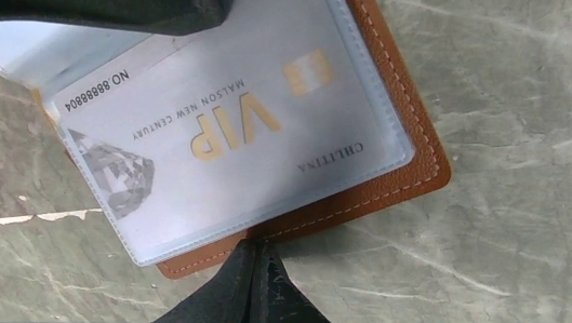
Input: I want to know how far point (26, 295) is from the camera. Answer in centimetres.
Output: 19.6 centimetres.
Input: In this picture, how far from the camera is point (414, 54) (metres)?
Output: 0.117 metres.
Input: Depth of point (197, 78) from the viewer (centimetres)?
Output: 12.4 centimetres.
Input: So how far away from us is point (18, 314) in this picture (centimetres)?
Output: 20.3 centimetres.
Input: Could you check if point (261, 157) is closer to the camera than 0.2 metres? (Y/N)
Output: Y.
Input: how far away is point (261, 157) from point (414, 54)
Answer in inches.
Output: 1.9 inches.
